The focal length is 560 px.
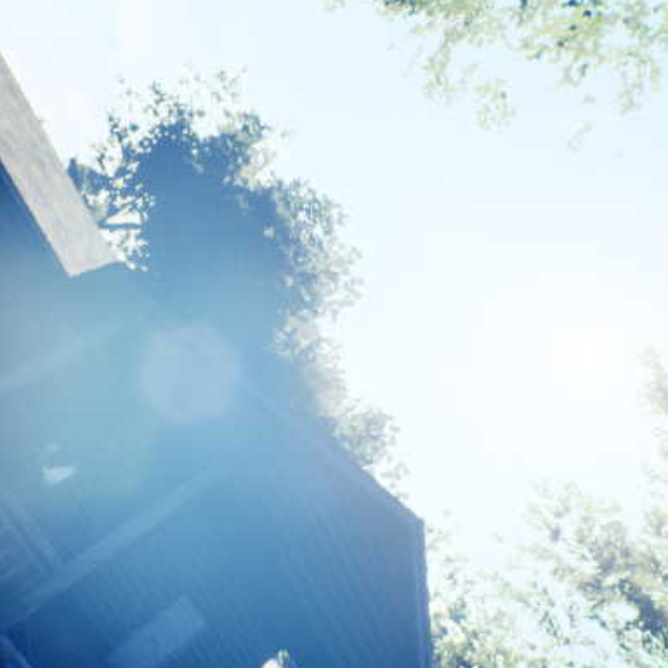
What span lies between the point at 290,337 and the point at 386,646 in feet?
121

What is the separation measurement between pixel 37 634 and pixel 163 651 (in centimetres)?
534

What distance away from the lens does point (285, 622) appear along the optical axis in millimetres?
11134

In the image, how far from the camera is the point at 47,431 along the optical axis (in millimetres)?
10803

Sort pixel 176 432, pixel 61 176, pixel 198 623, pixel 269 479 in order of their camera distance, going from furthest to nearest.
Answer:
pixel 61 176 > pixel 198 623 > pixel 176 432 > pixel 269 479

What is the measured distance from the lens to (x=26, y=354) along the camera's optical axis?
34.6 feet

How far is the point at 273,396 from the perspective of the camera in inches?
291

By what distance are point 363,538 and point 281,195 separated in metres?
41.1

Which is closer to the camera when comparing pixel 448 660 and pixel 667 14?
pixel 667 14

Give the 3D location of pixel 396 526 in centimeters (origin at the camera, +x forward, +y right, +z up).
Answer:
(948, 103, -333)

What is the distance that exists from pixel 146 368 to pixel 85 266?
4248 mm

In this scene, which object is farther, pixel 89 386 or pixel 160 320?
pixel 89 386

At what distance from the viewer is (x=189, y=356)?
289 inches

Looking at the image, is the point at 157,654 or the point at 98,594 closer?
the point at 98,594

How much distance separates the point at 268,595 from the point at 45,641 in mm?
4473

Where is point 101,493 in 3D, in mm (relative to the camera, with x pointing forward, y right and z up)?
(11434, -5101, -3509)

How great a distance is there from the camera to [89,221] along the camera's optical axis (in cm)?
1502

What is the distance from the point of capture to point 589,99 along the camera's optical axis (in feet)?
45.0

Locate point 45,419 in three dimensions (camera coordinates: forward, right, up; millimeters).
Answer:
(10780, -5964, -1774)

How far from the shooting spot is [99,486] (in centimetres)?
1141

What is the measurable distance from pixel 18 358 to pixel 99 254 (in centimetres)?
436

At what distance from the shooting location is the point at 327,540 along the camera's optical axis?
8707mm

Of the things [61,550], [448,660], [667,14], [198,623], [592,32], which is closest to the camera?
[667,14]
